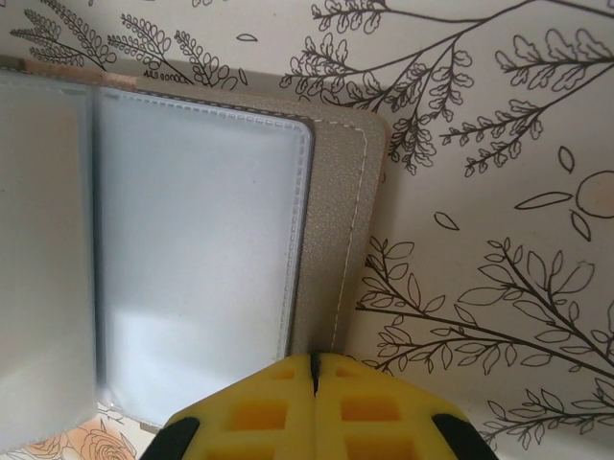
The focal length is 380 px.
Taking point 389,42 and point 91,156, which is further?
point 91,156

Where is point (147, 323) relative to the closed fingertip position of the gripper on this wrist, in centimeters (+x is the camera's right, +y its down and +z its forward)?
(-4.6, -1.0, 0.9)

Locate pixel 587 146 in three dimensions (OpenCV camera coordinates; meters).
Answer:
(0.050, -0.015, 0.066)

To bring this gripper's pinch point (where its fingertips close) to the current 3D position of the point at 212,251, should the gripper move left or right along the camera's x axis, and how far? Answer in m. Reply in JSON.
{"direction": "left", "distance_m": 0.025}

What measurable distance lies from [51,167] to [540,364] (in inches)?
4.67

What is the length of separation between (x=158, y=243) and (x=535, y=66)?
89 mm

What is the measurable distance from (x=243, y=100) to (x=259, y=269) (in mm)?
38

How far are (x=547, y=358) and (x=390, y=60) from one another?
70 millimetres

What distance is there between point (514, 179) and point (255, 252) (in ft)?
0.185

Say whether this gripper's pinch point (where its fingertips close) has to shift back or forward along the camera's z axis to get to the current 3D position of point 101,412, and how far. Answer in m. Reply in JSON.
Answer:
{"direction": "forward", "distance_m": 0.039}

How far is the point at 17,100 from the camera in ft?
0.266

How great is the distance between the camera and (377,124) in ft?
0.247

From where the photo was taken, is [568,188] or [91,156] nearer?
[568,188]

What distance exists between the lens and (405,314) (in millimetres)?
86

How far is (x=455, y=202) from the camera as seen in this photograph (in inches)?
3.00

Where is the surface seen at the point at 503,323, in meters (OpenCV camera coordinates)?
(0.041, 0.020, 0.079)

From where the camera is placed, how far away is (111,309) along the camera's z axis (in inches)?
4.12

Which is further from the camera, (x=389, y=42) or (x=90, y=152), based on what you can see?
(x=90, y=152)

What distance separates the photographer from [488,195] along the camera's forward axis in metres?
0.074

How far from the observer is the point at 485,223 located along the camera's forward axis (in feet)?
0.247

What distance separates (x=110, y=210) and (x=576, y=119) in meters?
0.104

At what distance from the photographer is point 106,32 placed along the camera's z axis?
0.092m

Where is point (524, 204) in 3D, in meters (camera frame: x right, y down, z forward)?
(0.042, -0.005, 0.072)

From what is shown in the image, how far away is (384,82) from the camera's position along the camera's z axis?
75 mm

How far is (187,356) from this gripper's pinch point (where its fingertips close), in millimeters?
35
